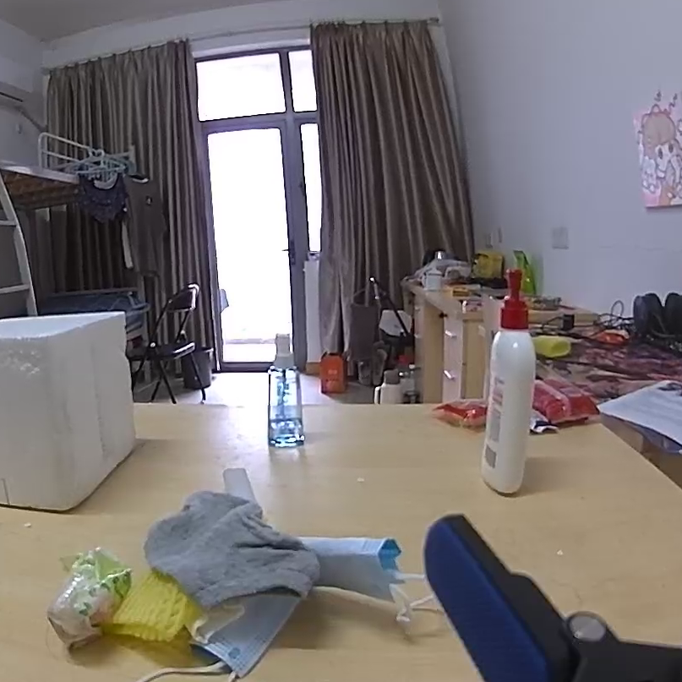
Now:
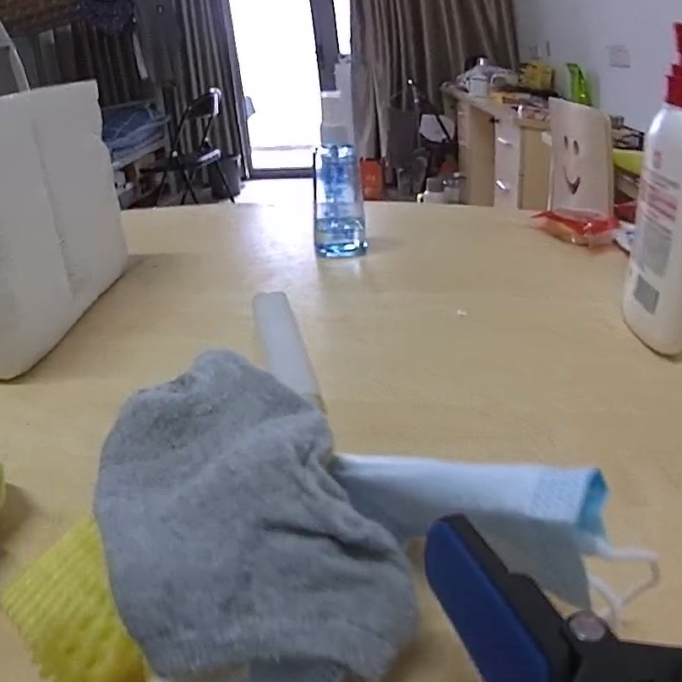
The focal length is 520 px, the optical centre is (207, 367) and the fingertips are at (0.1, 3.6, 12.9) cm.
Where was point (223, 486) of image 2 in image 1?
[214, 535]
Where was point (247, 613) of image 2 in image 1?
[236, 576]
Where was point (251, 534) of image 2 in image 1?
[231, 550]
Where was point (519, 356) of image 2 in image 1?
[396, 504]
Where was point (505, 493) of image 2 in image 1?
[350, 547]
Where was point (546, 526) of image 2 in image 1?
[365, 557]
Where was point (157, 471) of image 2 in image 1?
[179, 548]
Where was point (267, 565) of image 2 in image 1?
[241, 559]
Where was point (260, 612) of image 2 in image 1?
[242, 575]
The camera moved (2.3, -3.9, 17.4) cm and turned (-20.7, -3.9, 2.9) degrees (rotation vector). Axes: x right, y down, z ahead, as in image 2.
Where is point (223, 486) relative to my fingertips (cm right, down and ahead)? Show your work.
In image 1: (214, 535)
Lens distortion: too large to triangulate
Depth ≈ 13.4 cm
Right of the camera = (x − centre x) × depth ÷ focal length = (223 − 207) × 13.4 ÷ 520 = 0.4 cm
Down from the camera = (y − centre y) × depth ÷ focal length = (486 − 367) × 13.4 ÷ 520 = 3.1 cm
From the fingertips = (right, down, depth) − fingertips = (0.4, 3.1, 13.4) − (0.1, 3.6, 12.9) = (0.3, -0.5, 0.5) cm
Would closing now pinch that exact spot? maybe
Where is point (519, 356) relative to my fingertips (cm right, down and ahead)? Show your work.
In image 1: (396, 504)
Lens distortion: too large to triangulate
Depth ≈ 25.1 cm
Right of the camera ≈ 17.3 cm
Down from the camera ≈ -0.6 cm
From the fingertips = (right, down, depth) − fingertips = (17.3, -0.6, 25.1) − (0.1, 3.6, 12.9) = (17.2, -4.2, 12.2) cm
Would closing now pinch that exact spot? no
